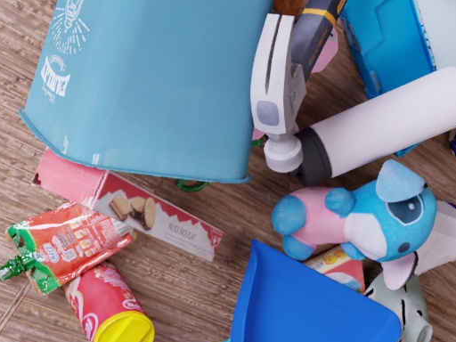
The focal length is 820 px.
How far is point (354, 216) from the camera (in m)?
0.93
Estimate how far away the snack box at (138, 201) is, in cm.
82.2
